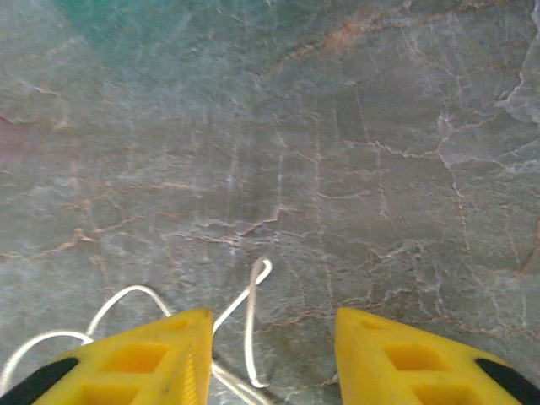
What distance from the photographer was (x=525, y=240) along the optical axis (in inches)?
3.70

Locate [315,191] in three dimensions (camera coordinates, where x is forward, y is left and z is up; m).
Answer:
(0.120, -0.015, 0.003)

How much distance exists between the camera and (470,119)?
106 millimetres

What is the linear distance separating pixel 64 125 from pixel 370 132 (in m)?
0.17

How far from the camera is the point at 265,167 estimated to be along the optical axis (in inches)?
5.11

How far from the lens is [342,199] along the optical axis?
0.12 meters

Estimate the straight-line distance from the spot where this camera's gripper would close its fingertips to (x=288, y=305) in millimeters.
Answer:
23

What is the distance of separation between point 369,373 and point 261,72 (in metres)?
0.12

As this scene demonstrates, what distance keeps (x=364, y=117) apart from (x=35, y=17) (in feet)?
0.75

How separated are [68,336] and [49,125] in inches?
4.57

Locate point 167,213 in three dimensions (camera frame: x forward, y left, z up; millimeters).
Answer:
(143, 46, -6)

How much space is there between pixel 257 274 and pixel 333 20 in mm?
104

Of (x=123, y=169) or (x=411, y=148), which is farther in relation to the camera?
(x=123, y=169)

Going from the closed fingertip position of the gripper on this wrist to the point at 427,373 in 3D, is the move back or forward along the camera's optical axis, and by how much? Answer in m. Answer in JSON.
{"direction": "back", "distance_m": 0.034}

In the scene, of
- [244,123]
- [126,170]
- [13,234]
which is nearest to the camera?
[244,123]

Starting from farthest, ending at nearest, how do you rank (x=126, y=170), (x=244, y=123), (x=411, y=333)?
(x=126, y=170)
(x=244, y=123)
(x=411, y=333)

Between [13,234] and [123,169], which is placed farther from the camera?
[13,234]

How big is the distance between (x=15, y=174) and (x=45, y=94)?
0.05 metres

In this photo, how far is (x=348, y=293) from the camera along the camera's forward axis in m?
0.11

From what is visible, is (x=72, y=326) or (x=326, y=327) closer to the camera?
(x=326, y=327)

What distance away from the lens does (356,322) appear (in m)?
0.08

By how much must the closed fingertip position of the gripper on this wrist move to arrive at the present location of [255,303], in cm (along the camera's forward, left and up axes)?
(2.7, 0.7, -0.3)

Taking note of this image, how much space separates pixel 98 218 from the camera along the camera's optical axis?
158mm

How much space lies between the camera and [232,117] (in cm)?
14.0

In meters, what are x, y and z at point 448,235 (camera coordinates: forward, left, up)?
(0.102, -0.054, -0.011)

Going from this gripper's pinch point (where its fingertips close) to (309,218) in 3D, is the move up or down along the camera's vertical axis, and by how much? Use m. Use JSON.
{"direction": "up", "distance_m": 0.029}

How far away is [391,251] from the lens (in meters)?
0.11
